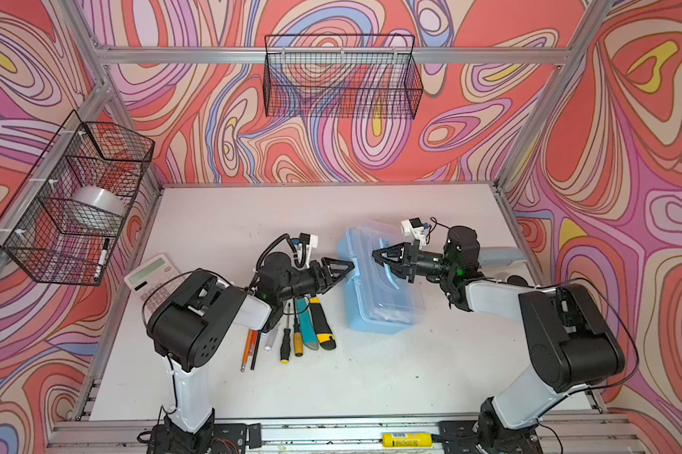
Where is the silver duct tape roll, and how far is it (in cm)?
(102, 209), 71.4 cm
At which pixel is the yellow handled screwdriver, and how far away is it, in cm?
(298, 340), 87.4 cm
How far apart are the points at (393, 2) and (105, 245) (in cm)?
85.7
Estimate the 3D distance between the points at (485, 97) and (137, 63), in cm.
96.8
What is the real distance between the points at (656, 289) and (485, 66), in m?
0.650
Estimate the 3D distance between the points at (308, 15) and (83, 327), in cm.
93.4
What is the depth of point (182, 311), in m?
0.527
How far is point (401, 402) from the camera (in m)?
0.808
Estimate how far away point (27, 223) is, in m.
0.660
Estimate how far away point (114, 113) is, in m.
1.023
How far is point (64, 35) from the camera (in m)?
0.832
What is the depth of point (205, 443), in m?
0.666
